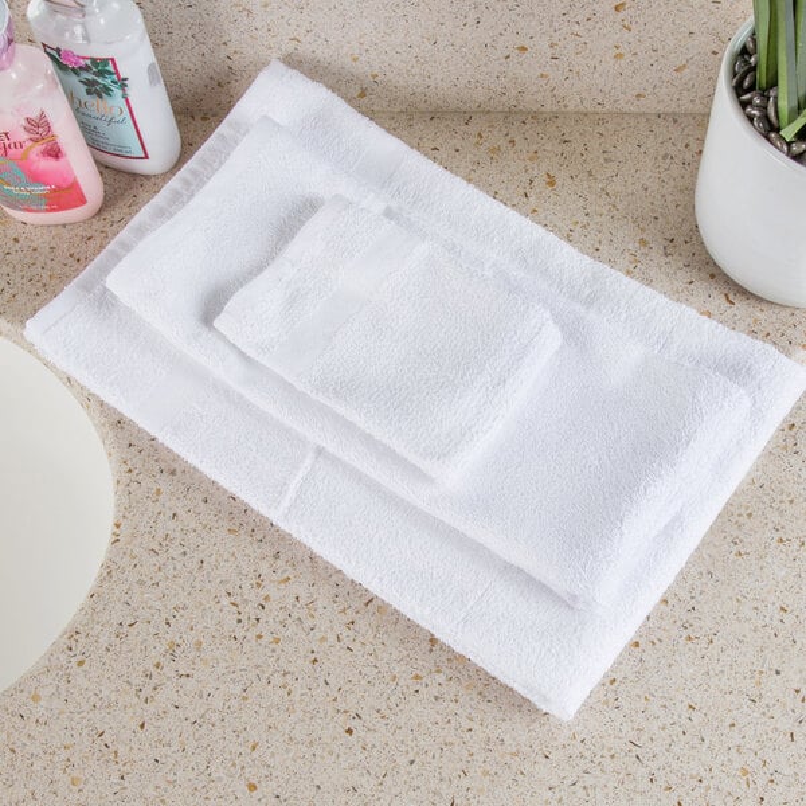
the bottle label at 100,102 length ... 0.090 m
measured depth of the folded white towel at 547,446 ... 0.901 m
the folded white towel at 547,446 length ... 0.330 m
